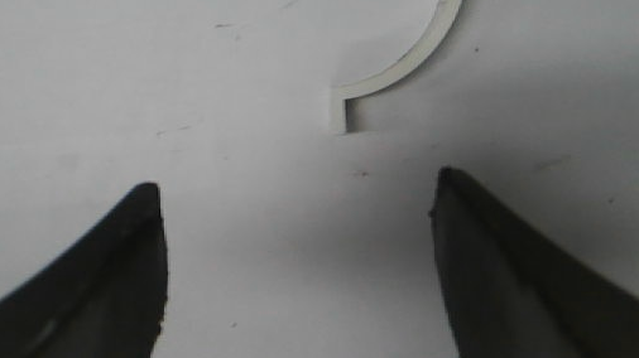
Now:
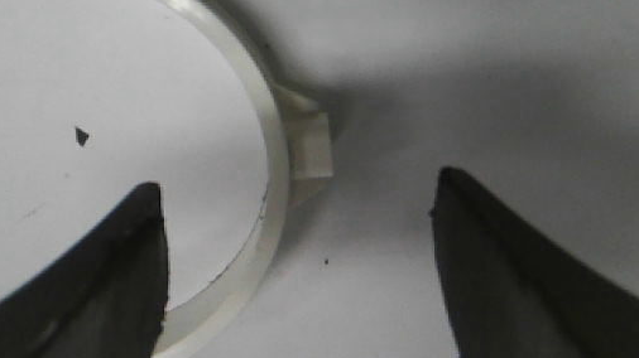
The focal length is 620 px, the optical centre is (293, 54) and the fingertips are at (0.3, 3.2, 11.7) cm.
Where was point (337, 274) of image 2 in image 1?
[484, 58]
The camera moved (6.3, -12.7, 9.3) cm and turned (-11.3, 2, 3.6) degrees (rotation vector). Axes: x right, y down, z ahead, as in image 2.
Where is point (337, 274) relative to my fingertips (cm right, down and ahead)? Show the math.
Same point in image 1: (484, 58)
Lens distortion: small
Without the rotation = (484, 58) rotated by (11.3, -2, -3.6) degrees = (460, -77)
Shift in y = -77 - 274 = -351 px
Pixels from centre = -77 - 54 = -131 px
Depth = (focal length * move down - pixels from centre * move ahead) / shift = (620 * (-12.7) - (-131) * 9.3) / (-351) = (-7874 - (-1218.3)) / (-351) = -6655.7 / (-351) = 19.0 cm
Right of the camera = (x - centre x) * depth / focal length = (337 - 293) * 19.0 / 620 = 1.3 cm
Down from the camera = (y - centre y) * depth / focal length = (274 - 54) * 19.0 / 620 = 6.7 cm
From the fingertips = (right, down, depth) - fingertips = (1.3, 6.7, 19.0) - (0.3, 3.2, 11.7) = (1.0, 3.5, 7.3) cm
Between the fingers? no
